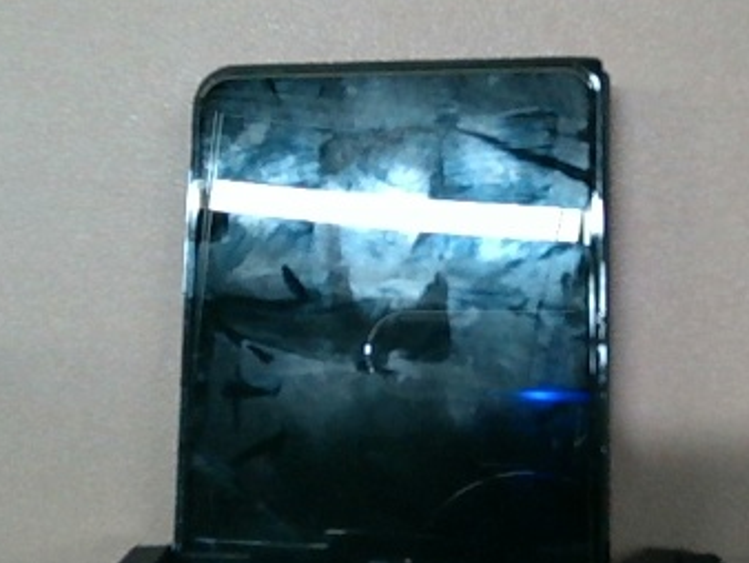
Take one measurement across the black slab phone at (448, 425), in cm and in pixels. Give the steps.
Physical size ≈ 7.0 cm
Edge pixels: (182, 425), (603, 425)
Apparent size = 603 − 182 = 421 px
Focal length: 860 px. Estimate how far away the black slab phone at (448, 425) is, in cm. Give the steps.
Depth = focal length × physical size / apparent size = 860 × 7.0 / 421 = 14.3 cm
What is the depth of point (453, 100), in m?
0.14
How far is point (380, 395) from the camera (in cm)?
14.0
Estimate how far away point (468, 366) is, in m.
0.14
